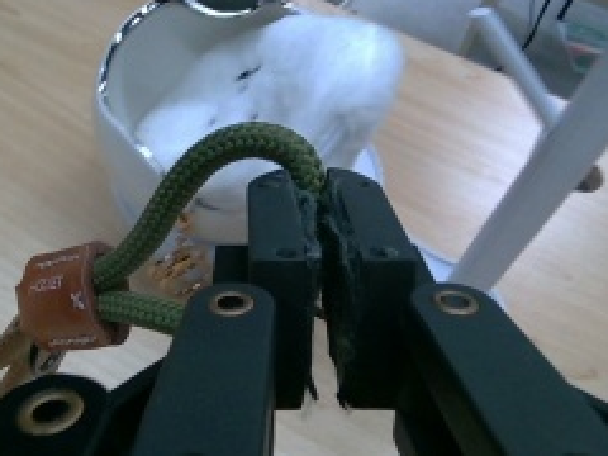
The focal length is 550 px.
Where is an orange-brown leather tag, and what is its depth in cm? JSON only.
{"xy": [62, 323], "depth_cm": 12.9}
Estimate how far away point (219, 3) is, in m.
0.27
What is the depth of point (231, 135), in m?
0.11
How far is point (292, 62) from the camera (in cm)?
24.4
